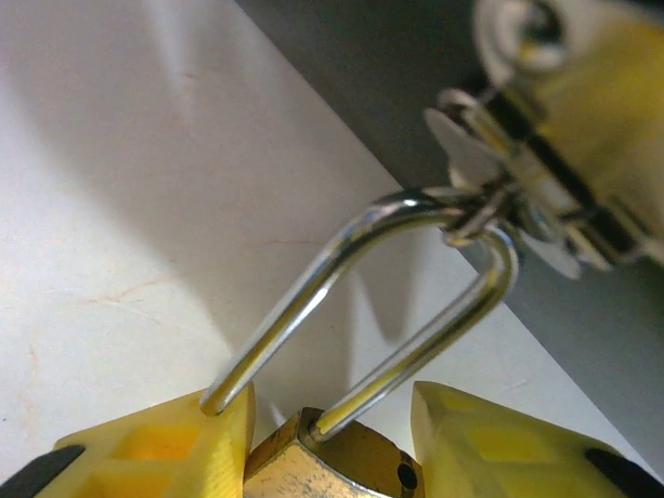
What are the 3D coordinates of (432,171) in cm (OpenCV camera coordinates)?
(1.9, -1.4, 7.9)

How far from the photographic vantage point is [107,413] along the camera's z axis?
104 mm

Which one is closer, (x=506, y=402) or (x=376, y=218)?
(x=376, y=218)

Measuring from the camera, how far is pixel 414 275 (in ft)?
0.330

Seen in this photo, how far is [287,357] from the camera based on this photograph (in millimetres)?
102

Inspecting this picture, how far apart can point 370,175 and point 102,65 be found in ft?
0.234

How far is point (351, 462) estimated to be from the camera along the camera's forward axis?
0.084 meters

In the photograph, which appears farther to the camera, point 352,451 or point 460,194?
point 352,451

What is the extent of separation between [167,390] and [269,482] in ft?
0.115

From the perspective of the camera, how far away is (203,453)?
0.206 ft

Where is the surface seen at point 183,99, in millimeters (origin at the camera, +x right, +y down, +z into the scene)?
(-36, -36, 102)

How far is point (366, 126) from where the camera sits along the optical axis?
91 mm

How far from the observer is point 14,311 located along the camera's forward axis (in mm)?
104

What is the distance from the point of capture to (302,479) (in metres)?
0.084

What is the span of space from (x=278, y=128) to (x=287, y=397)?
65mm

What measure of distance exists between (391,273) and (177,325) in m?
0.053

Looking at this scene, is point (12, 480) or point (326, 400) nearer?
point (12, 480)

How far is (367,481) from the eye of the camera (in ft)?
0.271

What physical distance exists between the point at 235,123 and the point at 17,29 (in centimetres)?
6.0

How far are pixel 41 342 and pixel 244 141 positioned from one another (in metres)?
0.071

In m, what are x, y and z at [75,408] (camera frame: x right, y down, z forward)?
(-0.064, 0.040, 0.104)
